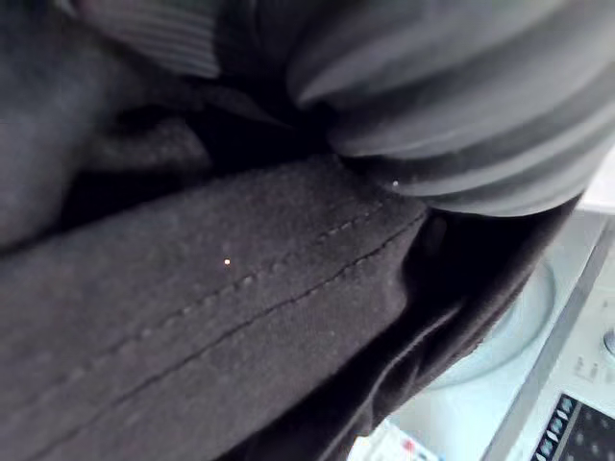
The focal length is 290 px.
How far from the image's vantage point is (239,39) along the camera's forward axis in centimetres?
7.0

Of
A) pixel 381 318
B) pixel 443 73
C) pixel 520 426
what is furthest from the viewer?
pixel 520 426

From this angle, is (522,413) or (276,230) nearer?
(276,230)

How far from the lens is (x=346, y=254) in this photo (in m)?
0.067

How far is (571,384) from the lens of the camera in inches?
12.98

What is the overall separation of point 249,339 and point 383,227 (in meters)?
0.040

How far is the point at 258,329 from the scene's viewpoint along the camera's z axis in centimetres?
6.1

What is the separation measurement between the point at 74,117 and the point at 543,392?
463mm

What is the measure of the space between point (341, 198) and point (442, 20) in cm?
3.6

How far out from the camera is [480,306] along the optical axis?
8.4 centimetres

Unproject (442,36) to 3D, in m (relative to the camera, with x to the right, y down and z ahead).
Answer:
(0.022, -0.035, 0.050)

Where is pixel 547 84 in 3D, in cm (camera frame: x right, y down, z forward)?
(4.3, -2.9, 5.4)

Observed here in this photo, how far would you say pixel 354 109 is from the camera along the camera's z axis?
65 mm

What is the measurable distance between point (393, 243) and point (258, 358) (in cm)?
4.1

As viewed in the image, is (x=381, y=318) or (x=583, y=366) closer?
(x=381, y=318)

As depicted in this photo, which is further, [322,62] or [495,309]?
[495,309]

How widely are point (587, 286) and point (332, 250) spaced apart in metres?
0.504

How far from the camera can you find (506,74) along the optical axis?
0.052 metres

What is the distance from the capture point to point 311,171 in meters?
0.065

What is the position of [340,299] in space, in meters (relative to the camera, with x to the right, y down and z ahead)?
(0.006, 0.014, 0.069)

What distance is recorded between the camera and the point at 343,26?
0.054 m

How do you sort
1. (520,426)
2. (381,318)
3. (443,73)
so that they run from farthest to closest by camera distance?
(520,426), (381,318), (443,73)

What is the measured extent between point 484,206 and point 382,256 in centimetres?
2.7
